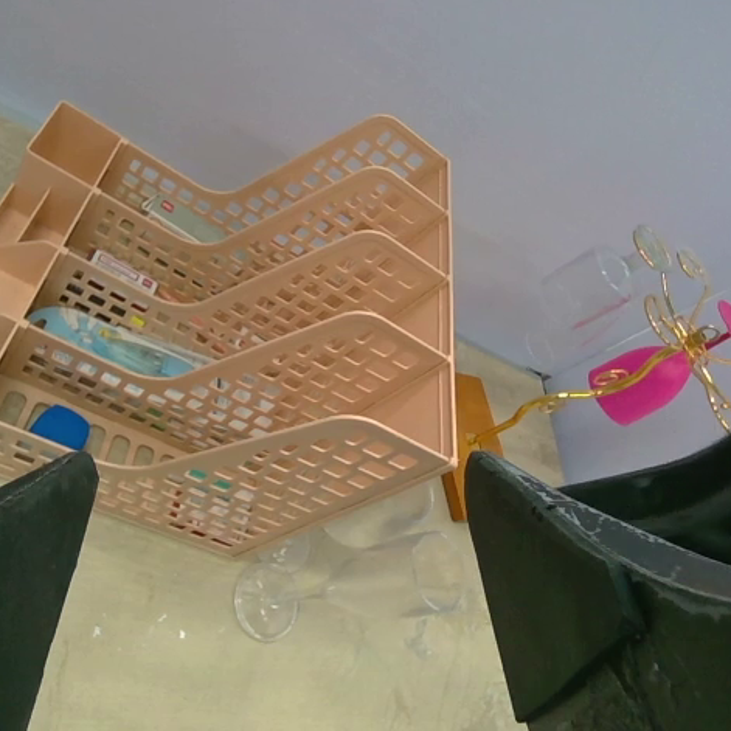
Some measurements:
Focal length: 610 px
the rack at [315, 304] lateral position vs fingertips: Right by 1.3 cm.
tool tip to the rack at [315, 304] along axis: 29.6 cm.
